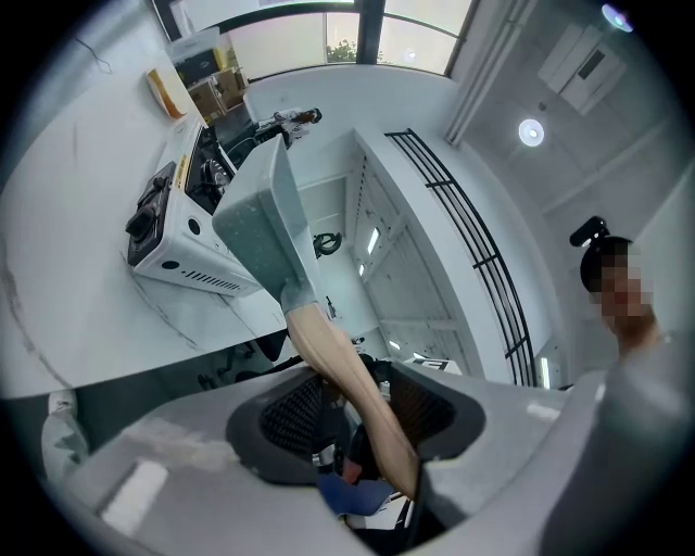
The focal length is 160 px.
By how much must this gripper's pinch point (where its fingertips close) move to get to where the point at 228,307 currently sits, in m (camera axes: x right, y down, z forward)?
(-0.287, 0.015, 0.212)

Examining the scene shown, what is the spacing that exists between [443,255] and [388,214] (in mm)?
1751

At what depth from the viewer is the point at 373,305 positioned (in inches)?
239.56

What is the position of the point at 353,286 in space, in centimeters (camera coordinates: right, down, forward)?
(12.3, 30.2, 616.5)

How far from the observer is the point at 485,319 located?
1807 millimetres

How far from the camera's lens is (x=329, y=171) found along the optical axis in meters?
3.375

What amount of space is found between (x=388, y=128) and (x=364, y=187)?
1540mm

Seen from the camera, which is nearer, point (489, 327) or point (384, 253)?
point (489, 327)

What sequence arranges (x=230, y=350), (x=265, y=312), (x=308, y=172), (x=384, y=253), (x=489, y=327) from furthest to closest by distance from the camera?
(x=384, y=253) > (x=308, y=172) > (x=489, y=327) > (x=230, y=350) > (x=265, y=312)

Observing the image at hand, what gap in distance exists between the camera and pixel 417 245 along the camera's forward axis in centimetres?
274.6

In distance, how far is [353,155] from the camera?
10.323 ft

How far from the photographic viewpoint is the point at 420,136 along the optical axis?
286.6 centimetres

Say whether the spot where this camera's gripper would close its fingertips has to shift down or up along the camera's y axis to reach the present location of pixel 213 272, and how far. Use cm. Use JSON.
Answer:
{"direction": "up", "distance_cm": 6.3}

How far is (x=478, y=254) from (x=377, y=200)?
2.400m

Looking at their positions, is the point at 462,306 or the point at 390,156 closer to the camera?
the point at 462,306

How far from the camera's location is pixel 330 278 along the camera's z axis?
6137 millimetres

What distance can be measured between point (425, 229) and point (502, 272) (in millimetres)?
1634

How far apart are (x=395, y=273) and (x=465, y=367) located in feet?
8.431

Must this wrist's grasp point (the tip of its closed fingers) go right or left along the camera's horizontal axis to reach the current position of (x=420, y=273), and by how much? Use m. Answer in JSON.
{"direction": "right", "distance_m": 1.306}

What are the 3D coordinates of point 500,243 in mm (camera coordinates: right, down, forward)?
(2740, -631, 2342)

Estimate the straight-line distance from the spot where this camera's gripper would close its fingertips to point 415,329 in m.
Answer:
4.382

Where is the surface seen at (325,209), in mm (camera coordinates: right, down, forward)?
(-742, -2061, 4615)

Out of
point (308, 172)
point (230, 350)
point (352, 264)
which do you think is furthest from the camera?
point (352, 264)

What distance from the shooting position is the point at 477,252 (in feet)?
7.294

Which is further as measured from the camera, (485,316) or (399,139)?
(399,139)

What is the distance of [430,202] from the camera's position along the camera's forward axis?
217.9cm

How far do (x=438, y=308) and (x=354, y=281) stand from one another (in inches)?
148.61
